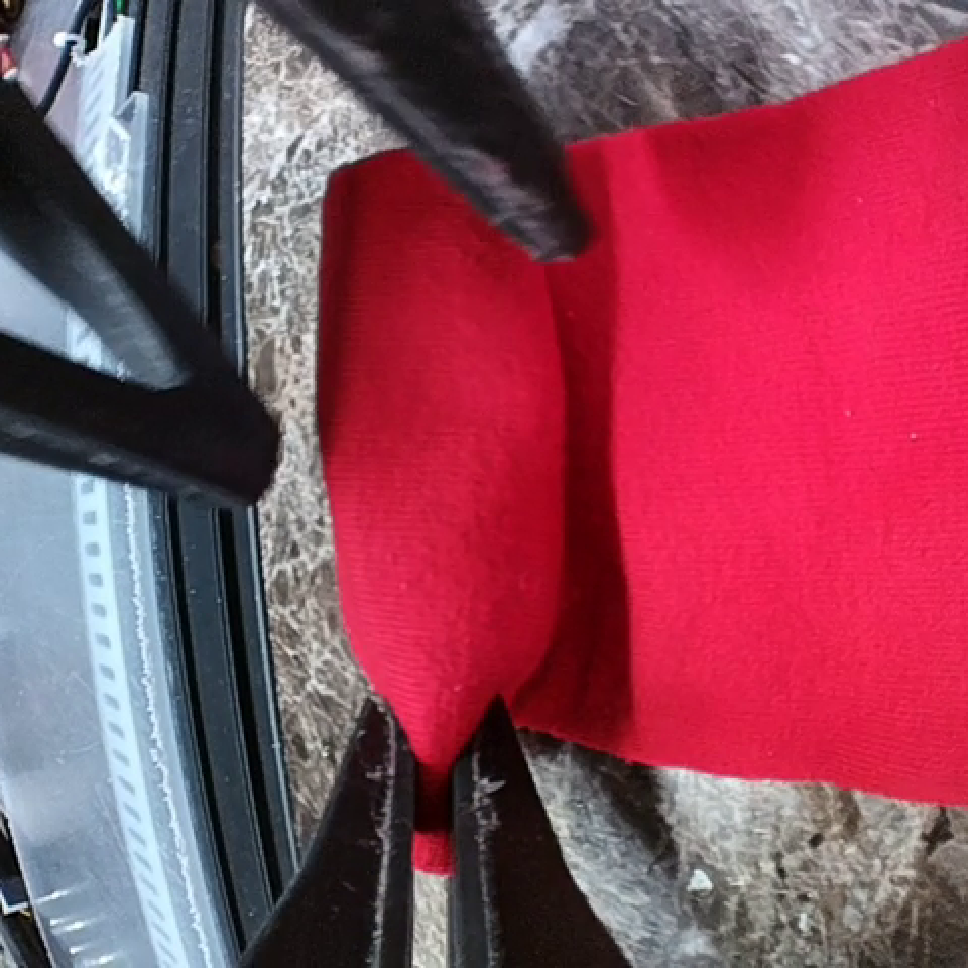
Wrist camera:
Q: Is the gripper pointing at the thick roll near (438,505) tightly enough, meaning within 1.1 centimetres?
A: No
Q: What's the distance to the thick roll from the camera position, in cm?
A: 7.5
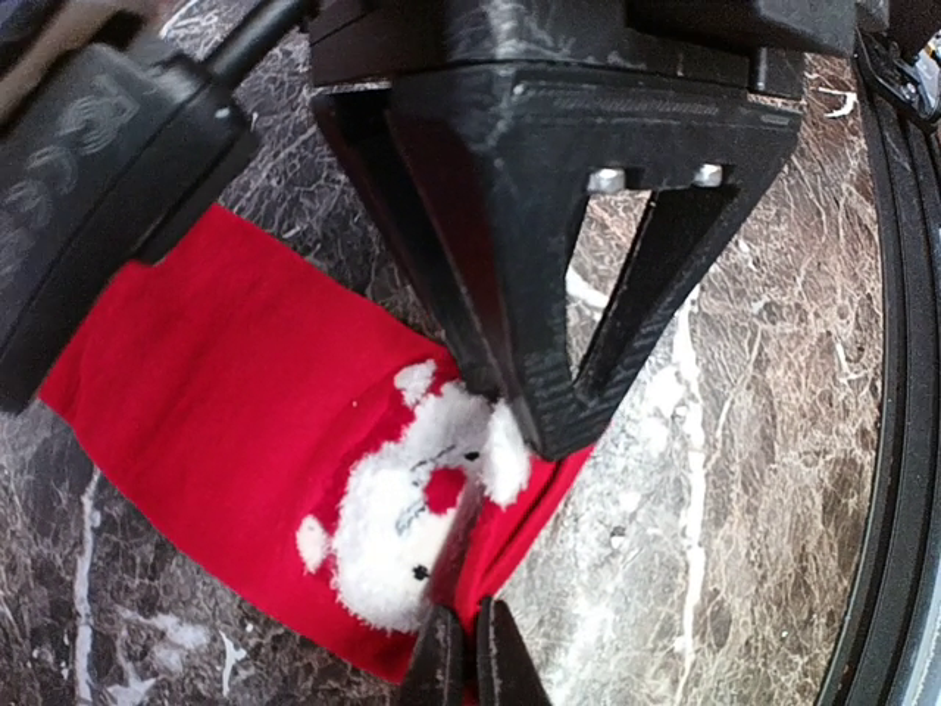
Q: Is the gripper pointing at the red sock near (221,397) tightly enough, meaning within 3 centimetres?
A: No
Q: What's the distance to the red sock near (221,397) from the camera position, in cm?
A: 11.6
